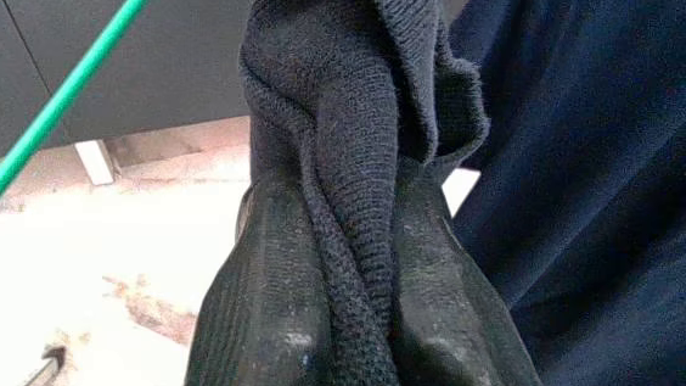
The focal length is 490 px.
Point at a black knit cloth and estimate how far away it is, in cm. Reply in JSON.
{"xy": [354, 83], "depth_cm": 7.4}
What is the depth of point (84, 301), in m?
0.77
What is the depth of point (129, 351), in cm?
72.7
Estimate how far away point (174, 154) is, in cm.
96.8
